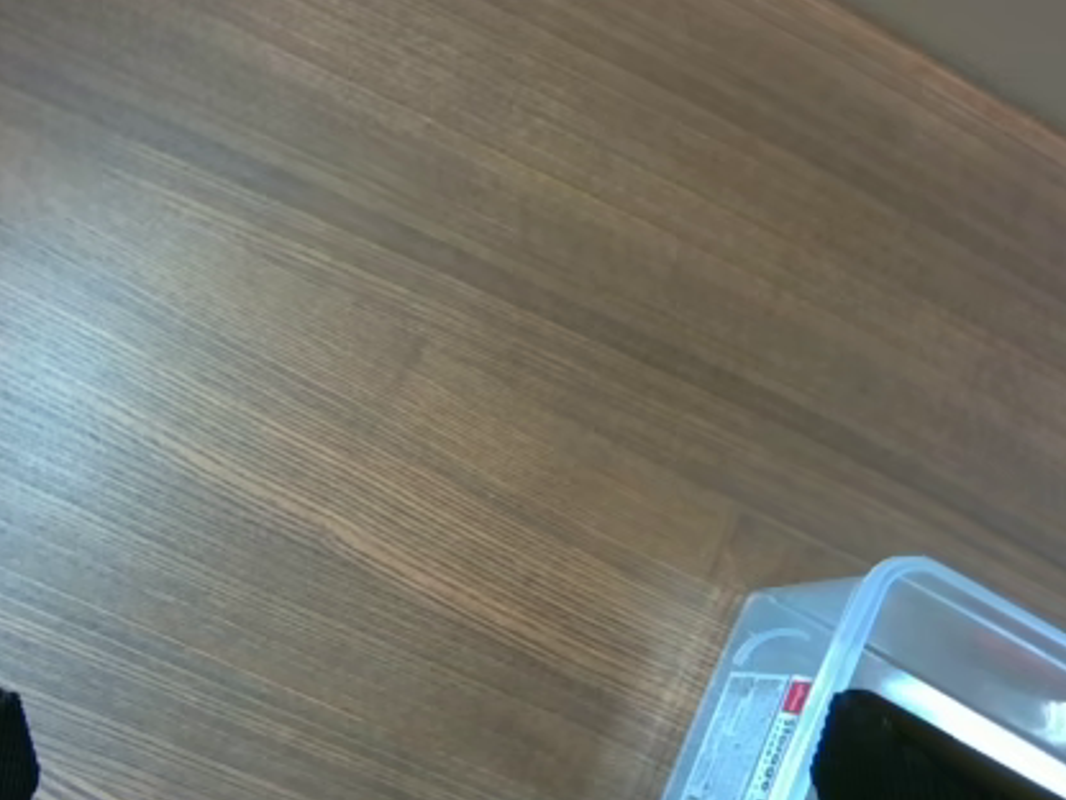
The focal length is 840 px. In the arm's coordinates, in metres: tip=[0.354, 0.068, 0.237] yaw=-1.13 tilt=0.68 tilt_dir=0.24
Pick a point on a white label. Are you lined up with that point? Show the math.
White label: at (754, 757)
Spot straight below the gripper: (325, 645)
Offset right in the image ≈ 0.148 m
Offset up in the image ≈ -0.035 m
Image right, in the arm's axes = (cos(yaw), sin(yaw)) = (cos(-1.13), sin(-1.13)) = (0.427, -0.904)
Image up, in the arm's axes = (-sin(yaw), cos(yaw)) = (0.904, 0.427)
Move = offset right × image right + offset up × image up = 0.148 × (0.427, -0.904) + (-0.035) × (0.904, 0.427) = (0.032, -0.149) m
New position = tip + move = (0.354, 0.068) + (0.032, -0.149) = (0.386, -0.081) m
Length of the move = √(0.032² + (-0.149)²) = 0.152 m
Lined up (within 0.02 m)? 0.152 ≥ 0.02, so no
